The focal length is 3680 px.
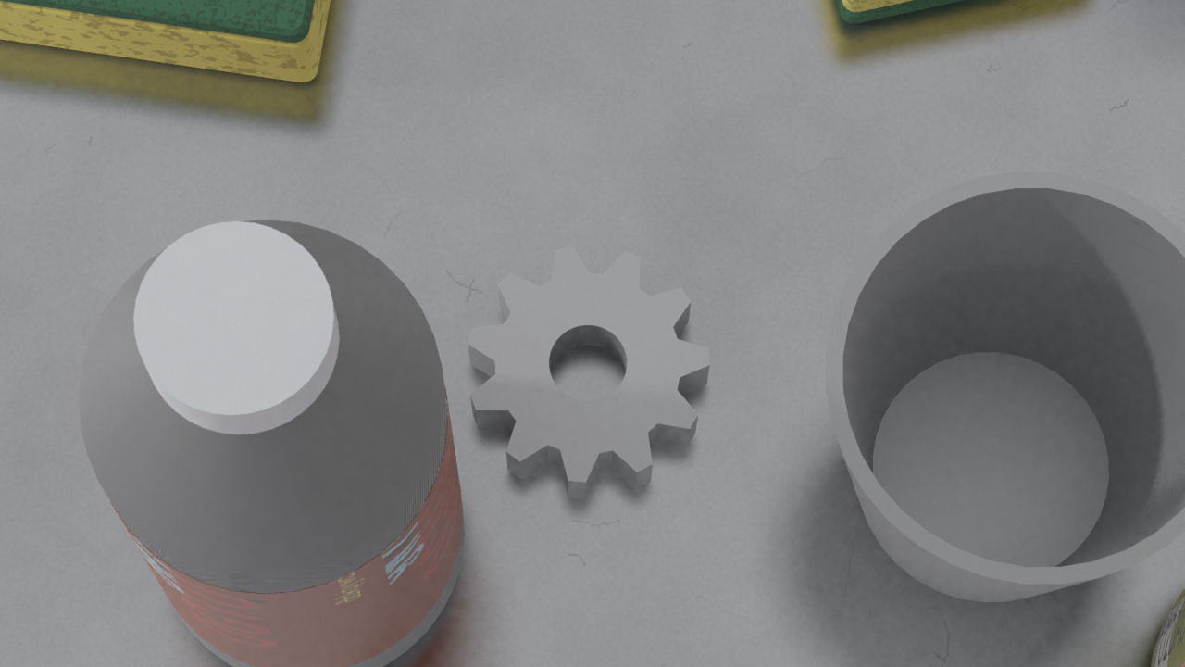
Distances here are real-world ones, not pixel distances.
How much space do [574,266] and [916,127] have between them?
7.7 cm

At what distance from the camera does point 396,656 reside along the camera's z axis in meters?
0.703

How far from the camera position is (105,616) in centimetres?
70.7

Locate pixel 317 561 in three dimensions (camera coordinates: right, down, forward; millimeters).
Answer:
(-44, 37, 592)

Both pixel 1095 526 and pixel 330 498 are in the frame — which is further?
pixel 1095 526

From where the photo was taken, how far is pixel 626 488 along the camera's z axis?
713 mm

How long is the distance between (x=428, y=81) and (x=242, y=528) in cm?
17.2

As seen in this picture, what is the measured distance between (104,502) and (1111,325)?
0.643 feet

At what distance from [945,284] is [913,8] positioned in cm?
7.9

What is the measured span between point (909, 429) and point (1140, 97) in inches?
3.30

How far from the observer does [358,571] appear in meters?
0.611

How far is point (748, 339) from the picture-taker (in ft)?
2.365

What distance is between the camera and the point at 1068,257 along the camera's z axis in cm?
67.1

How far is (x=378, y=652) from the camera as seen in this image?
688 mm

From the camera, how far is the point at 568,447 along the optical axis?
27.52 inches

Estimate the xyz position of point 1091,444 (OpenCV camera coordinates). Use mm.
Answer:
(97, 21, 712)

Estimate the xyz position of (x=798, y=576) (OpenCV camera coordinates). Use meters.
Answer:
(0.040, 0.047, 0.709)

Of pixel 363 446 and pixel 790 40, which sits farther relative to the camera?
pixel 790 40

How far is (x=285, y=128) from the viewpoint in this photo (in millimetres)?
731

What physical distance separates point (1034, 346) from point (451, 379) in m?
0.113

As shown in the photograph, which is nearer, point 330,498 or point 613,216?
point 330,498
